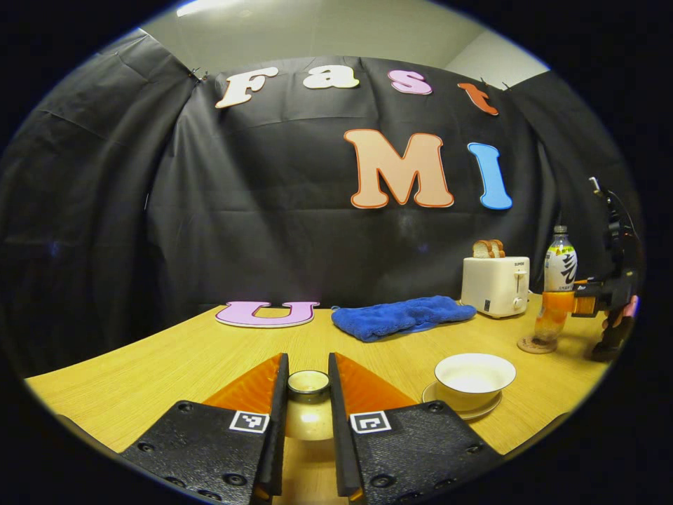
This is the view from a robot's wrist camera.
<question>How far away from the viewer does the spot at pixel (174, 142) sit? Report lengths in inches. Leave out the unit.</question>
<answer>25.6</answer>
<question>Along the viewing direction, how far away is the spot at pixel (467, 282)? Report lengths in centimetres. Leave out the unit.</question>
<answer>63.4</answer>
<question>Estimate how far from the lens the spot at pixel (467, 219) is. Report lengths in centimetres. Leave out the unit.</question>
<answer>72.4</answer>
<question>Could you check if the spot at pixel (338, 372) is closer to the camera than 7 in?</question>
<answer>yes</answer>
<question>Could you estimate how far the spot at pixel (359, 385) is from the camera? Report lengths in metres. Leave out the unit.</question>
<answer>0.111</answer>
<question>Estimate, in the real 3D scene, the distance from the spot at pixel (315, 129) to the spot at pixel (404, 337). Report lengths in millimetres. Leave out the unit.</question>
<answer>793</answer>
